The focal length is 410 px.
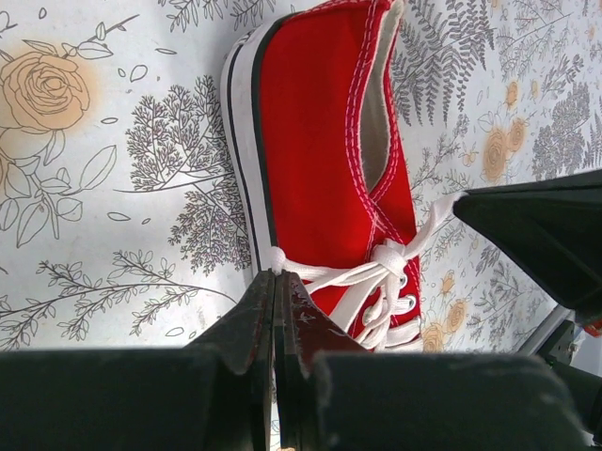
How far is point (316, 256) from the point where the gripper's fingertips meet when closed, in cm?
3.0

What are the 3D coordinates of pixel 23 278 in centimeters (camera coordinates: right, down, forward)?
(-10.0, 1.9, 14.0)

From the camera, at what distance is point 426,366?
0.033 meters

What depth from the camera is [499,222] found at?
8.74 inches

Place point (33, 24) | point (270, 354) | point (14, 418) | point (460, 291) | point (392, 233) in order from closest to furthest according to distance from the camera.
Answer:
point (14, 418) < point (270, 354) < point (33, 24) < point (392, 233) < point (460, 291)

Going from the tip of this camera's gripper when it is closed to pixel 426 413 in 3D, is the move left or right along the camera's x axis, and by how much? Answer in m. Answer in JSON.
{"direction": "right", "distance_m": 0.017}

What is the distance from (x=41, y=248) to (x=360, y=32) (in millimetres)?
137

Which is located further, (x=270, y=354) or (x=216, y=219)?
(x=216, y=219)

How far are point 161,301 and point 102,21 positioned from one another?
11.3 cm

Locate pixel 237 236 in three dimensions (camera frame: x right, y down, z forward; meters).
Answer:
(-0.031, 0.005, 0.197)

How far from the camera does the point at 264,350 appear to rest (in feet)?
0.253

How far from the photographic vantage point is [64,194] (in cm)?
14.5

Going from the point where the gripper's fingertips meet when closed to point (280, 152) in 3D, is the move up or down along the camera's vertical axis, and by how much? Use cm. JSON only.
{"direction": "up", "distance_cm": 5.0}

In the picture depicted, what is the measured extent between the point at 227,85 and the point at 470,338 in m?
0.324

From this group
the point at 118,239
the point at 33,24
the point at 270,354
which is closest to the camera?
the point at 270,354

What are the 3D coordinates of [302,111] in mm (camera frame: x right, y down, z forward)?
(0, -43, 154)

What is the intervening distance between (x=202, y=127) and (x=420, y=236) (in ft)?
0.371

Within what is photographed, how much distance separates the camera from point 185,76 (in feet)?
0.552

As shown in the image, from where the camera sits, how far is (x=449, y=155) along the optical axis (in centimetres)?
30.6

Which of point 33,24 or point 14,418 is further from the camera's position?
point 33,24

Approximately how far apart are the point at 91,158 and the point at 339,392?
0.149 meters

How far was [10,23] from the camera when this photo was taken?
5.03 inches

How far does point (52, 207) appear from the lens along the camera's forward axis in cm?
14.3

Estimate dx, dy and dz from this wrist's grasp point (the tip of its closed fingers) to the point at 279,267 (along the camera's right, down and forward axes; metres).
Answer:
(-0.001, -0.004, 0.013)

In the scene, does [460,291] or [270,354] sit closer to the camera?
[270,354]

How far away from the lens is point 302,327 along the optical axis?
89 millimetres

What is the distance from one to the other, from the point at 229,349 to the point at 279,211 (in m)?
0.101
